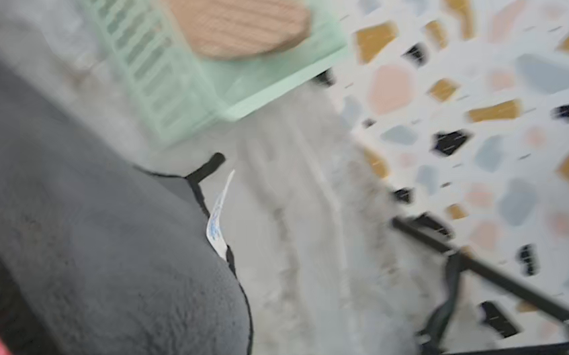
**Question:** Estimate the camera's range to point (271, 27).
A: 105.9 cm
B: 29.8 cm
C: 45.5 cm
D: 69.4 cm
**Answer:** C

**Question:** Is it point (475, 161) or point (248, 235) that's closer to the camera?
A: point (248, 235)
B: point (475, 161)
**Answer:** A

**Question:** What distance is point (525, 268) from the camera at?
A: 67.2 cm
B: 107.1 cm
**Answer:** A

**Question:** Give me the direct distance from point (248, 235) to point (271, 27).
A: 19.3 cm
B: 37.2 cm
C: 10.0 cm
**Answer:** A

**Question:** Tell me the distance between the camera and point (502, 241).
A: 656.0 cm
B: 66.6 cm
C: 306.1 cm
D: 142.8 cm
**Answer:** B

**Question:** What's the depth to point (301, 346)?
A: 18.8 cm
B: 41.6 cm
C: 28.0 cm
D: 61.9 cm
**Answer:** B

**Question:** depth from camera for point (104, 46)
A: 17.0 cm
B: 8.1 cm
C: 35.9 cm
D: 75.5 cm
**Answer:** C

**Question:** Can you measure point (475, 161) to point (525, 268)?
A: 14.7 cm
B: 30.3 cm
**Answer:** A

